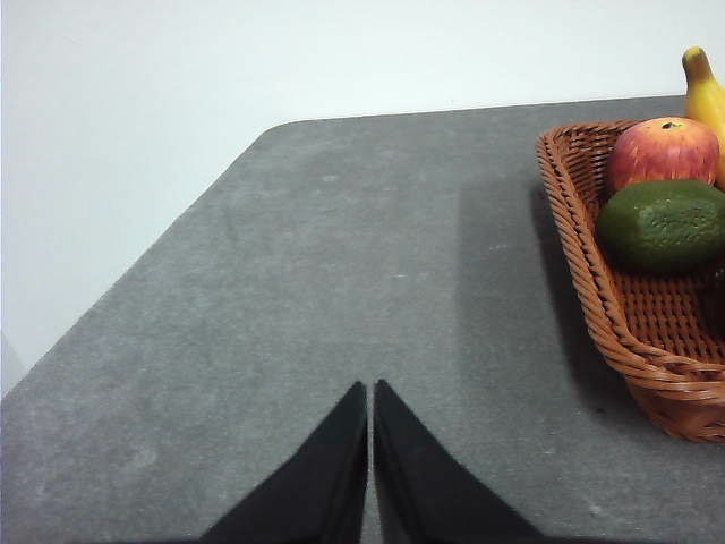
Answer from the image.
which farther the dark green fruit at (663, 222) vs the basket at (589, 285) ... dark green fruit
distance from pixel (131, 67) to the dark green fruit at (663, 222) (millimetres) ... 723
line length pixel (155, 102) to the basket at (589, 285) (millimetres) ... 710
